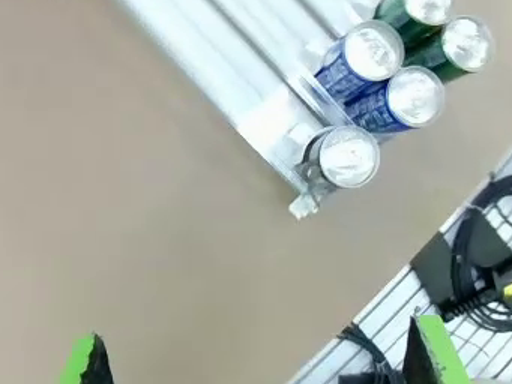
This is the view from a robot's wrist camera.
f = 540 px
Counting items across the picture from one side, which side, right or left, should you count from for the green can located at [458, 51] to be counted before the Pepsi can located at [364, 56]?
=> right
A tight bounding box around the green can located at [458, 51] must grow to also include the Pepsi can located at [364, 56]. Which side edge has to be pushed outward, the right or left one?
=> left
